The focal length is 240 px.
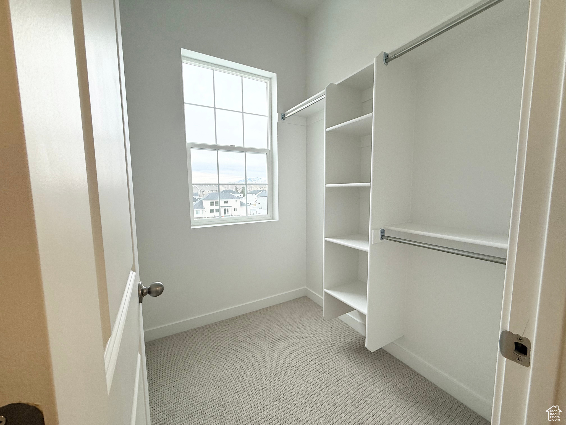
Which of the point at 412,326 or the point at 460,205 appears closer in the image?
the point at 460,205

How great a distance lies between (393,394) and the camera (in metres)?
1.55

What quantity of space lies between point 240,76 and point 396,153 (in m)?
1.78

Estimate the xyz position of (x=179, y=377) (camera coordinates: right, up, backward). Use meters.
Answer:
(-0.73, -1.16, -1.70)

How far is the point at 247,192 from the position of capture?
2.60m

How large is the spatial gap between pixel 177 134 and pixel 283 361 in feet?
6.71

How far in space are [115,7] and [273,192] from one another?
6.72 feet

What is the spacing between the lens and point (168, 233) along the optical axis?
213cm

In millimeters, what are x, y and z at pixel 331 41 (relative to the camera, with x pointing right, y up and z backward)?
(462, 1624, -2303)

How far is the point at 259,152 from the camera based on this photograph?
8.57ft

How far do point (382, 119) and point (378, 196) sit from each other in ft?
1.56

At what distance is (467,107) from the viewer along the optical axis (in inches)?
54.7

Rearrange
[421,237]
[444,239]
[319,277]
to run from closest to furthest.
[444,239] → [421,237] → [319,277]

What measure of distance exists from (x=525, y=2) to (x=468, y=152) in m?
0.67

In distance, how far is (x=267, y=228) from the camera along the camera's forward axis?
2.60 metres

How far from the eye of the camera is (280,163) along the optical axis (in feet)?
8.57

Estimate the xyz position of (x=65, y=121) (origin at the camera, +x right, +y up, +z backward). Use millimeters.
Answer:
(-212, 88, -236)

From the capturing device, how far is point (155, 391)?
158 cm

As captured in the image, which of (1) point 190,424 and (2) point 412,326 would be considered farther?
(2) point 412,326

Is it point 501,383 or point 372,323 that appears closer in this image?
point 501,383

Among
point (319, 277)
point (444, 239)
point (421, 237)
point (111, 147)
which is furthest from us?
point (319, 277)

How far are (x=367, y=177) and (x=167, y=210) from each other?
174 centimetres

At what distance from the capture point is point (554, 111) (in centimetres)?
46
